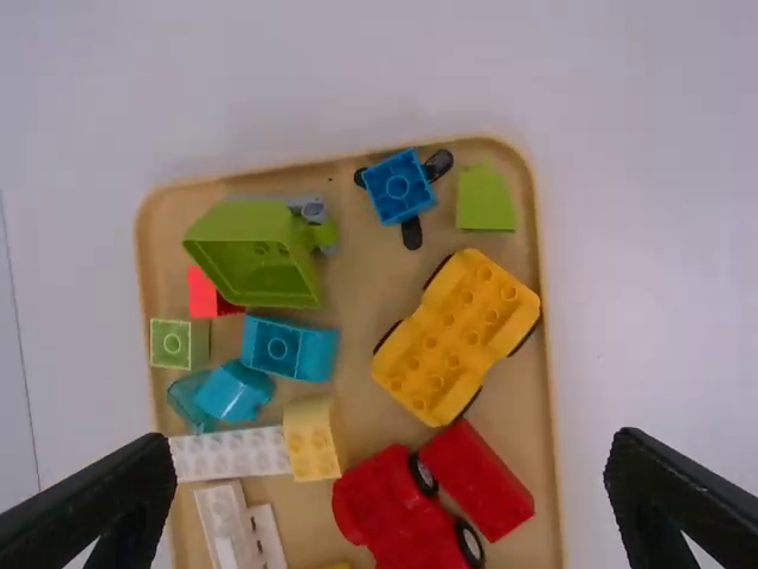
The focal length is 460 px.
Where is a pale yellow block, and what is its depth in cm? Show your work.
Position in the image: (315, 440)
Edges: (306, 398), (322, 479)
Apparent size = √((322 - 306)² + (479 - 398)²) = 83 px
Real size ≈ 5.0 cm
Distance from the camera = focal length × real size / apparent size = 460 × 5.0 / 83 = 27.7 cm
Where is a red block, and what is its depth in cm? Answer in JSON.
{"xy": [479, 480], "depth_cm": 26.0}
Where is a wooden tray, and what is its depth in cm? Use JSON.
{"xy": [547, 415], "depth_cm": 26.8}
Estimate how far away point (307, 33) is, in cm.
29.7
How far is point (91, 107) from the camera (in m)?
0.345
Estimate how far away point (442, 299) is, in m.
0.253
